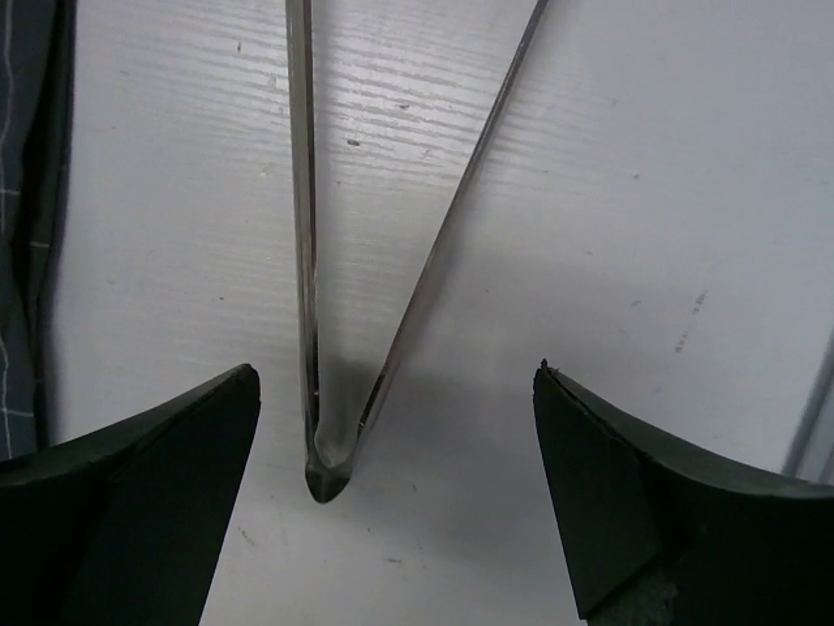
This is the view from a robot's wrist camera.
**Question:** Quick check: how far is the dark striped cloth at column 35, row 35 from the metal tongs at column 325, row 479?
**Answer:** 19.2 centimeters.

